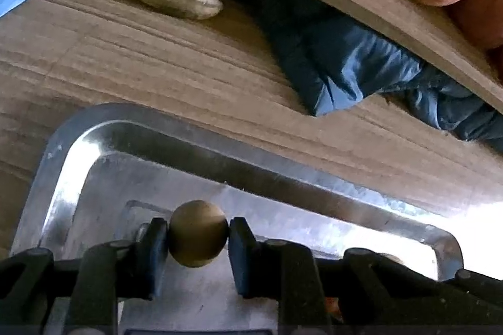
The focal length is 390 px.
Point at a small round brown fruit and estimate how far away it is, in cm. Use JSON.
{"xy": [198, 232], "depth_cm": 13.3}
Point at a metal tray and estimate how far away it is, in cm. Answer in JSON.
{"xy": [71, 159], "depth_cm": 16.2}
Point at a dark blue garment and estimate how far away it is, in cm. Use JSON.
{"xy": [347, 62], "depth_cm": 22.7}
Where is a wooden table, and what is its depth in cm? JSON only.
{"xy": [117, 57], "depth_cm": 20.5}
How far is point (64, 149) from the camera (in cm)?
16.1
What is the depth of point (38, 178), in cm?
15.2
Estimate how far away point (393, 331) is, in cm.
5.8
